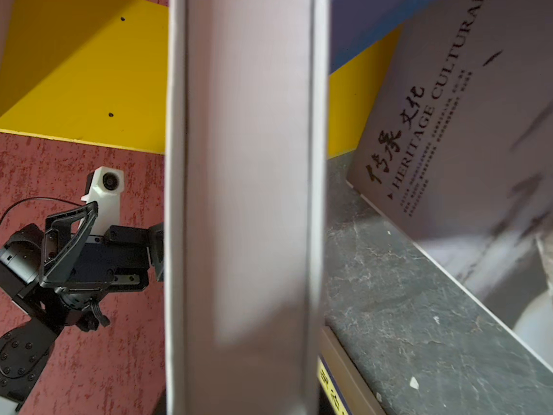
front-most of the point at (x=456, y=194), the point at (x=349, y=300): the point at (x=456, y=194)
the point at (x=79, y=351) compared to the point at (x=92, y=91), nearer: the point at (x=92, y=91)
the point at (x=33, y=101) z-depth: 33.5 cm
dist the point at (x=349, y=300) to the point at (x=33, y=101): 42.1 cm
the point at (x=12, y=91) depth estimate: 32.6 cm
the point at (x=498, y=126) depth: 21.3 cm
